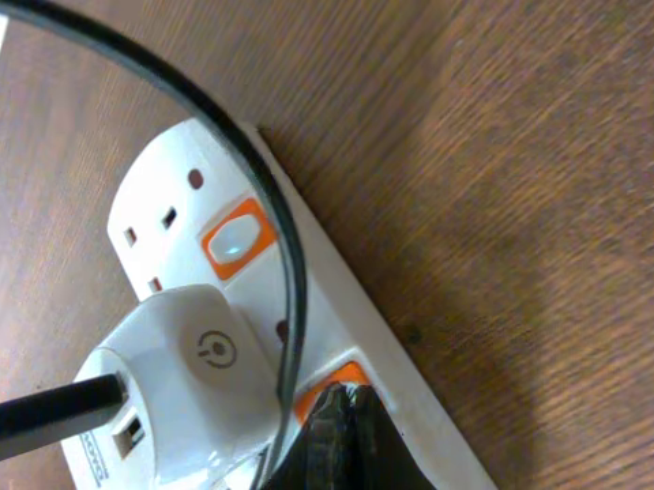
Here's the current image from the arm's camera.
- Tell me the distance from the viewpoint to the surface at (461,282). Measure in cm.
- 11.3 centimetres
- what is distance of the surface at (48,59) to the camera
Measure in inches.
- 9.8 inches
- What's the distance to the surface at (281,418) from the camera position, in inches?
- 4.1 inches
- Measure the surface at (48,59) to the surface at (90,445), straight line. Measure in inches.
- 8.8 inches
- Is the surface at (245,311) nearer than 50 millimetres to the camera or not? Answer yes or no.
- no
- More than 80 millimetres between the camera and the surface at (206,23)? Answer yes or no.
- yes
